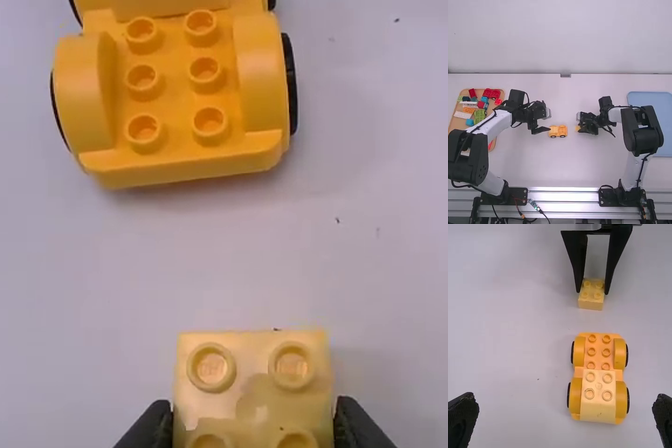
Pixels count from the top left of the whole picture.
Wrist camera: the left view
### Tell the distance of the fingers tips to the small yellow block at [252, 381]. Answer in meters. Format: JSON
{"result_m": 0.011}

